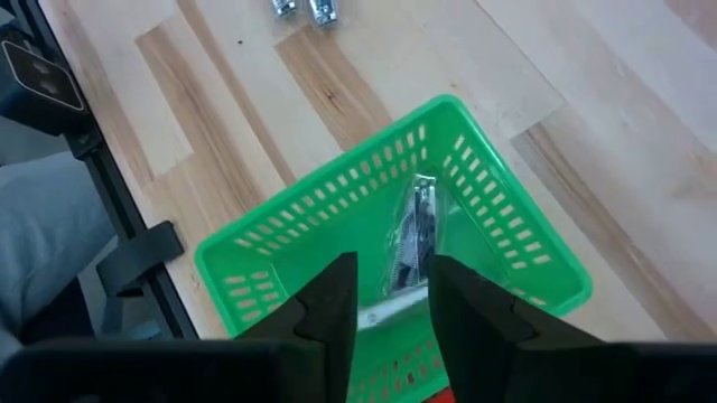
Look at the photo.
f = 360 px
How far away does the wrapped packet at (x=413, y=242) sit from the point where this was shot in centimeters? -> 21.4
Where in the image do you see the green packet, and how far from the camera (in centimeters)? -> green packet not found
Taking depth into account, what's the distance between the spot at (x=541, y=283) and the spot at (x=429, y=150) in centimeters? -> 9.3
From the camera, how far is the green tray at (x=476, y=196) in centimeters? -> 19.8
